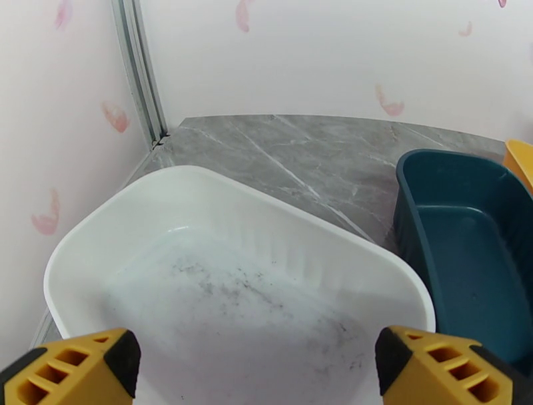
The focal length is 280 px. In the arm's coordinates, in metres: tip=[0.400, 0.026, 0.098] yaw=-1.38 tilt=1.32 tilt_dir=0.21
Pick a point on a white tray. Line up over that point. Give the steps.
White tray: pixel (254, 302)
Spot straight below the gripper: (274, 390)
Gap right in the image ≈ -0.013 m
Gap up in the image ≈ 0.069 m
Image right, in the arm's axes = (cos(yaw), sin(yaw)) = (cos(-1.38), sin(-1.38)) = (0.190, -0.982)
Image up, in the arm's axes = (-sin(yaw), cos(yaw)) = (0.982, 0.190)
Move = gap right × image right + gap up × image up = -0.013 × (0.190, -0.982) + 0.069 × (0.982, 0.190) = (0.065, 0.026) m
Goal = tip + move = (0.400, 0.026) + (0.065, 0.026) = (0.465, 0.052) m
Length of the move = √(0.065² + 0.026²) = 0.070 m
Lined up already (within 0.02 m)? 0.070 ≥ 0.02, so no
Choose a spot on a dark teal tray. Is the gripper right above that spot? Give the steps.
Dark teal tray: pixel (463, 216)
Spot straight below the gripper: (274, 390)
Gap right in the image ≈ 0.209 m
Gap up in the image ≈ 0.135 m
Image right, in the arm's axes = (cos(yaw), sin(yaw)) = (cos(-1.38), sin(-1.38)) = (0.190, -0.982)
Image up, in the arm's axes = (-sin(yaw), cos(yaw)) = (0.982, 0.190)
Move = gap right × image right + gap up × image up = 0.209 × (0.190, -0.982) + 0.135 × (0.982, 0.190) = (0.172, -0.180) m
Goal = tip + move = (0.400, 0.026) + (0.172, -0.180) = (0.572, -0.154) m
Length of the move = √(0.172² + (-0.180)²) = 0.249 m
Lined up (within 0.02 m)? 0.249 ≥ 0.02, so no
